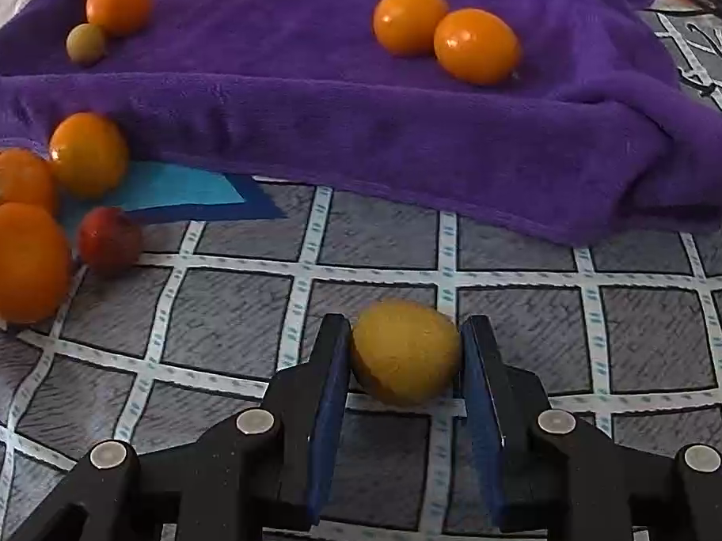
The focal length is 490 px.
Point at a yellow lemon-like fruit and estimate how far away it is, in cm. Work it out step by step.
Position in the image: (406, 350)
Opposite edges: (353, 352), (460, 352)
Apparent size = 460 - 353 = 107 px
Real size: about 2.4 cm
Distance = focal length * real size / apparent size = 490 * 2.4 / 107 = 11.0 cm
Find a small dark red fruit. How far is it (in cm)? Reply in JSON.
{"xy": [108, 232], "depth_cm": 13.4}
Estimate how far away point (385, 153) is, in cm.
15.1
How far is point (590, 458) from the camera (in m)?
0.066
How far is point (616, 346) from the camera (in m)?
0.124
